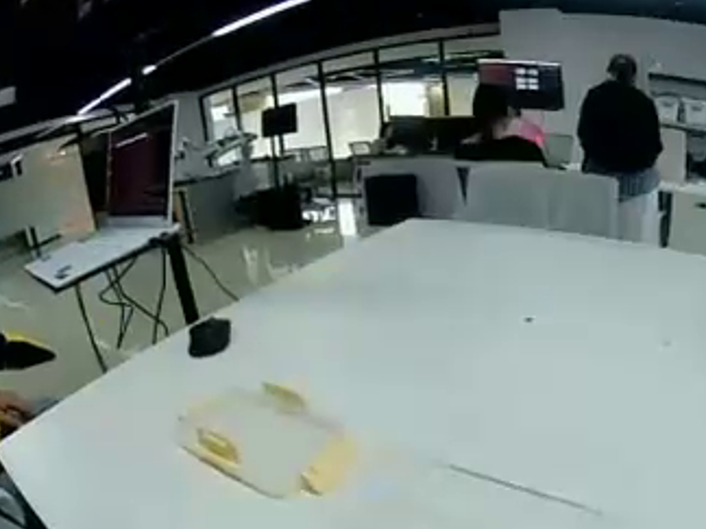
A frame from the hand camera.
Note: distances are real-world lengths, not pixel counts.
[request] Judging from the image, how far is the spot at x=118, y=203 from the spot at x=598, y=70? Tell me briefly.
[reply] Straight line: 492.9 centimetres.
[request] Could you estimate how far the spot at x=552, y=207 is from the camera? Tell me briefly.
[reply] Its depth is about 115.9 centimetres.
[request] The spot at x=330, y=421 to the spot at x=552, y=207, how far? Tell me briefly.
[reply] They're about 96.6 centimetres apart.
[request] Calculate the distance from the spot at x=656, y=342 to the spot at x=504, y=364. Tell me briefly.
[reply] About 23.7 centimetres.
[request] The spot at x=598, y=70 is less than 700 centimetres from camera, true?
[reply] Yes.
